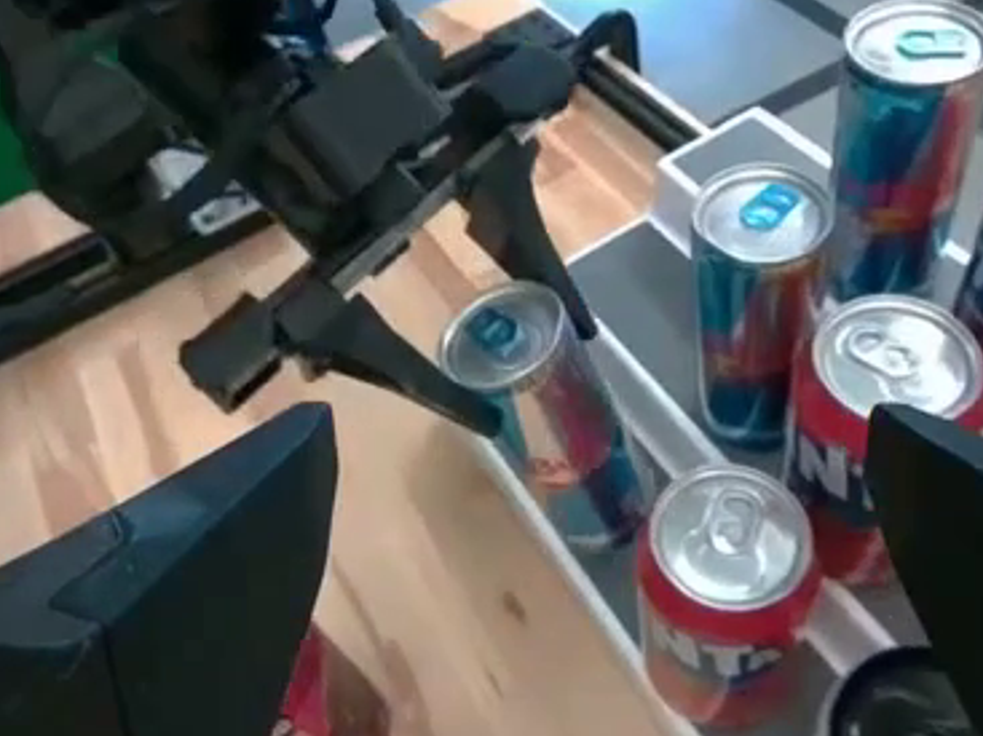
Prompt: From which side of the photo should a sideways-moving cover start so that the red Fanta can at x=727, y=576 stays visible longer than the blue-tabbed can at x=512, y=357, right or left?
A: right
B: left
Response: B

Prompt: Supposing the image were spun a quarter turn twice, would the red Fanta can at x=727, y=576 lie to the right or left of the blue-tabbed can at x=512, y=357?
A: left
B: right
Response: A

